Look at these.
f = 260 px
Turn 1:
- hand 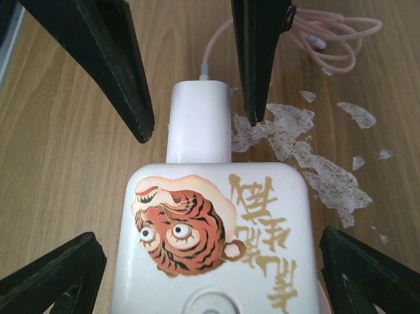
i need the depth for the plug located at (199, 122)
0.102m
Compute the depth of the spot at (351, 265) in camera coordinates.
0.075m
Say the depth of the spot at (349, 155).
0.167m
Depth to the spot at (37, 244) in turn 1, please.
0.160m
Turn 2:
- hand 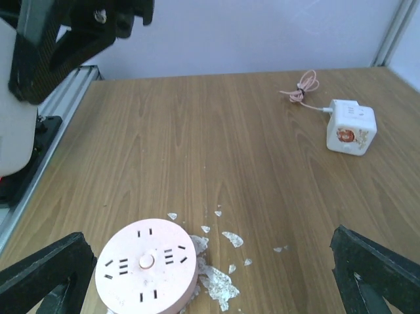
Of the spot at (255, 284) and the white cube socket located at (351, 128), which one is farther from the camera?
the white cube socket located at (351, 128)
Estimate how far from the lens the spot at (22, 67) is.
0.094m
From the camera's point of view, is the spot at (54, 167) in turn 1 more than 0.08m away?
yes
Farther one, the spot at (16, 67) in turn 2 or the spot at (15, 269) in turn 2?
the spot at (16, 67) in turn 2
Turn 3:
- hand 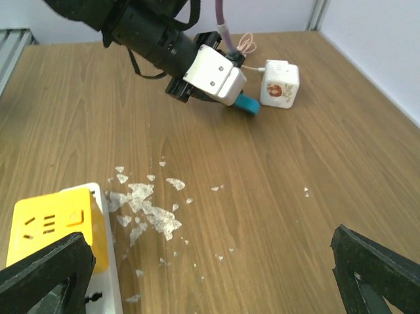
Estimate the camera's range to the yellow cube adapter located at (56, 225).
0.202m
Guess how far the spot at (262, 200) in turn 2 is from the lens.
0.344m
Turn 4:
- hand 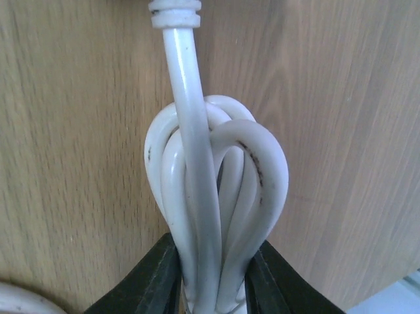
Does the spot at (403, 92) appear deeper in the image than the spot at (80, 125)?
yes
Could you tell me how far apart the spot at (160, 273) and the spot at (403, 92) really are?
0.160m
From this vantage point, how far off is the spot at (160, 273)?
0.066m
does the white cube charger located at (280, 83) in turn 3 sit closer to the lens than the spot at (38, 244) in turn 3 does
no
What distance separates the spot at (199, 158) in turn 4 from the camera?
0.072m
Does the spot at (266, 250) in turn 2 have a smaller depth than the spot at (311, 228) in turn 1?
no
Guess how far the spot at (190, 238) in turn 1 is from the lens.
0.071m
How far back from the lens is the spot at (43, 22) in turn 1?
0.077m
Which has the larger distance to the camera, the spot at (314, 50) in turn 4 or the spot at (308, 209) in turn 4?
the spot at (308, 209) in turn 4
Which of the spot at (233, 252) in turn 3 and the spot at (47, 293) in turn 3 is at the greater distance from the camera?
the spot at (233, 252) in turn 3
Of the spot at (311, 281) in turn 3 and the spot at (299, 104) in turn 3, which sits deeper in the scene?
the spot at (299, 104) in turn 3
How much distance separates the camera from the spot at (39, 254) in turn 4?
0.083m
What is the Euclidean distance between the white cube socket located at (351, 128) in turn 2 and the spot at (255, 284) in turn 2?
0.257m
